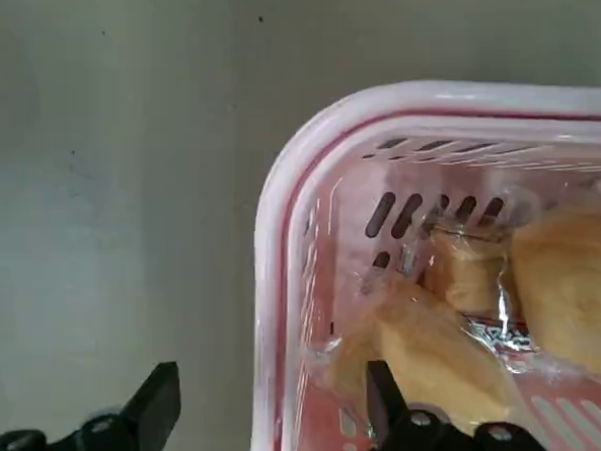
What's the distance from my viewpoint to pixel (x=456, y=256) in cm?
22.7 cm

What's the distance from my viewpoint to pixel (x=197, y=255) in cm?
27.7 cm

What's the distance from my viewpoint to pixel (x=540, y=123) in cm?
11.5 cm

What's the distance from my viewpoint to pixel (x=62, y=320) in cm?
28.8 cm

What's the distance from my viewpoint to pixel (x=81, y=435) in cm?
9.6 cm

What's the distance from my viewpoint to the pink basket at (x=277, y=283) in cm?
12.0 cm

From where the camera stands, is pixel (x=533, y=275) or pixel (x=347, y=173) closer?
pixel (x=533, y=275)

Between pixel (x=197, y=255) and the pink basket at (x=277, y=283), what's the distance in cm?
17.1 cm

